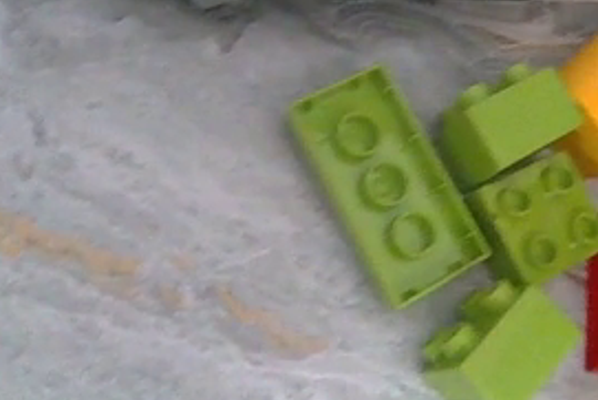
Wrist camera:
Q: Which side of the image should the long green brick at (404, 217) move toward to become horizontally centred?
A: left
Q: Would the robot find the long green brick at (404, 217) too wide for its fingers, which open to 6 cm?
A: no
